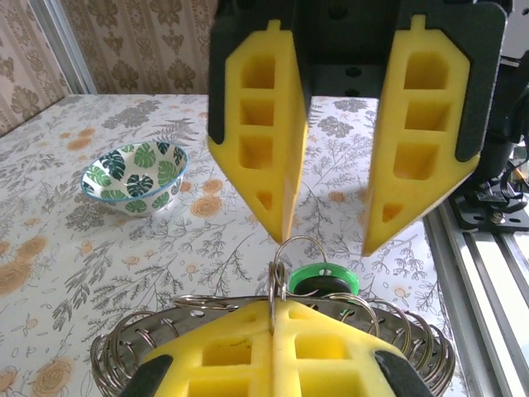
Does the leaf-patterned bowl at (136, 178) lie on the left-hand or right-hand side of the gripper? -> Left for the leaf-patterned bowl.
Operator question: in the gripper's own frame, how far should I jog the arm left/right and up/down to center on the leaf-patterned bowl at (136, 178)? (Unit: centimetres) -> You'd move 17.7 cm to the left and 9.0 cm down.
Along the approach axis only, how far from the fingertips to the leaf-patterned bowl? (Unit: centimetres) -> That'd be 32.7 cm.
